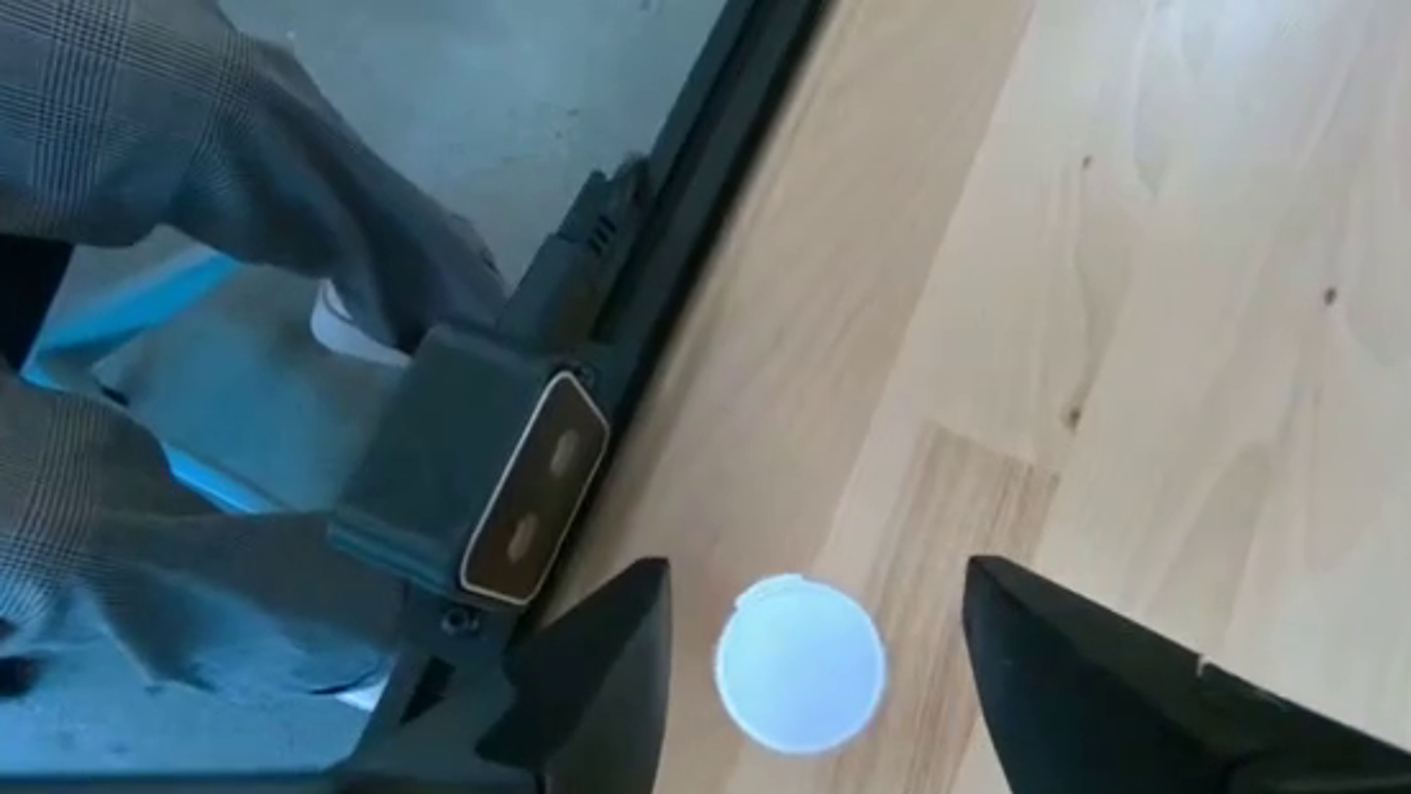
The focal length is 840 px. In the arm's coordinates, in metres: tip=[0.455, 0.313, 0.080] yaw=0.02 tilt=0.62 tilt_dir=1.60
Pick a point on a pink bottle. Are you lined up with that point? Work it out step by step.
Pink bottle: pixel (800, 664)
Going straight down, the gripper lands at: (815, 616)
Gap right in the picture ~ -0.002 m
Gap up in the picture ~ -0.008 m
Picture right, in the arm's axes = (cos(yaw), sin(yaw)) = (cos(0.02), sin(0.02)) = (1.000, 0.020)
Picture up, in the arm's axes = (-sin(yaw), cos(yaw)) = (-0.020, 1.000)
Move = gap right * picture right + gap up * picture up = -0.002 * (1.000, 0.020) + (-0.008) * (-0.020, 1.000) = (-0.002, -0.008) m
Target = tip + move = (0.455, 0.313) + (-0.002, -0.008) = (0.453, 0.305) m
Length of the move = sqrt((-0.002)**2 + (-0.008)**2) = 0.008 m
Lined up (within 0.02 m)? 0.008 < 0.02, so yes
